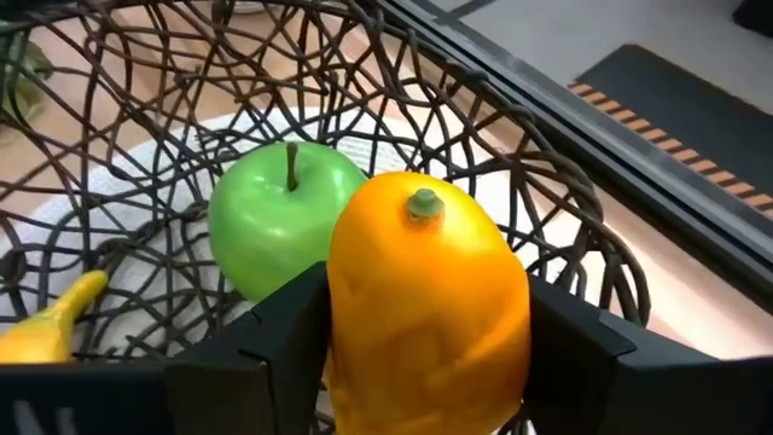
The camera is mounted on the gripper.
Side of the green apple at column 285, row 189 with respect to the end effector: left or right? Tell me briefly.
The green apple? left.
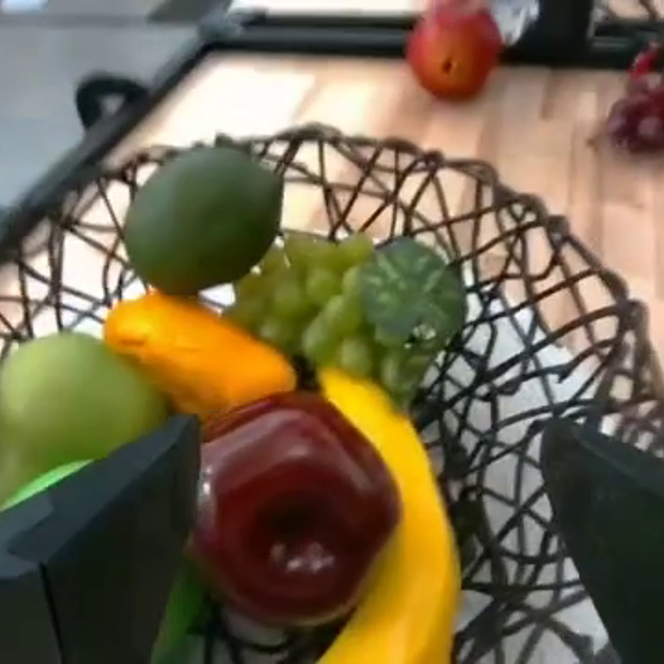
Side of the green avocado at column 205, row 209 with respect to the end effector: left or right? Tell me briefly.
The green avocado at column 205, row 209? left.
